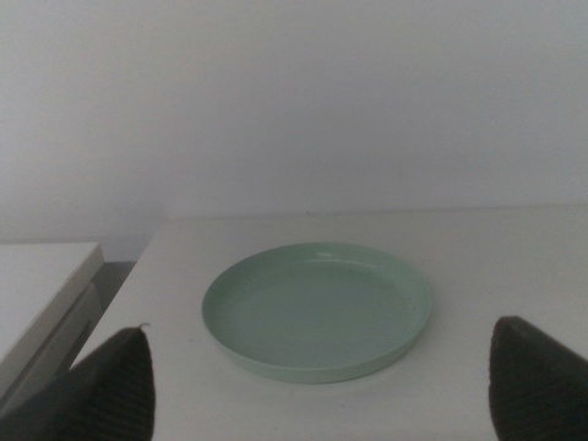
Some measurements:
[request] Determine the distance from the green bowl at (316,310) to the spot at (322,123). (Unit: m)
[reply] 0.23
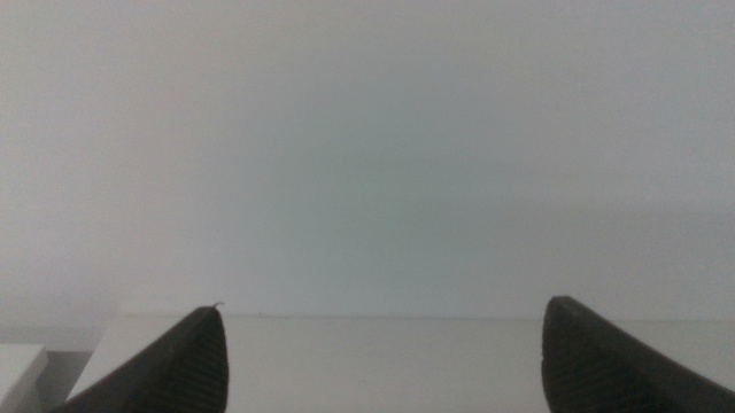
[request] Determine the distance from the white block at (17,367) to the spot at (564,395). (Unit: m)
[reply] 0.60
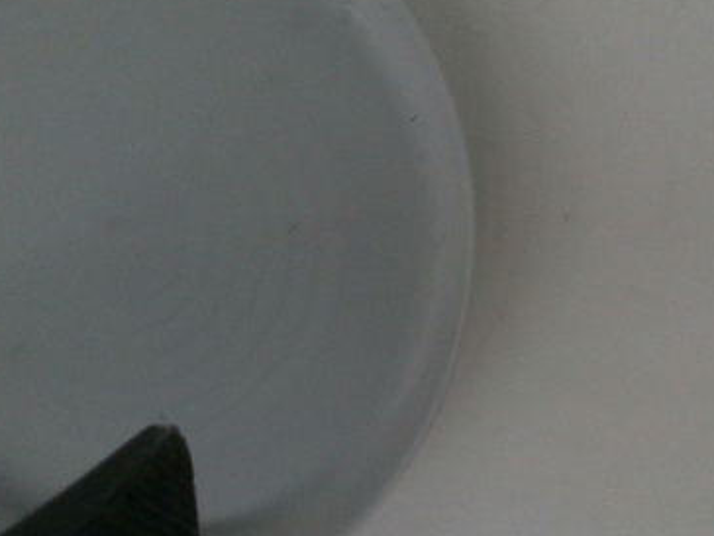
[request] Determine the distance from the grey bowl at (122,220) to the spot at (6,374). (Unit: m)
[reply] 0.05
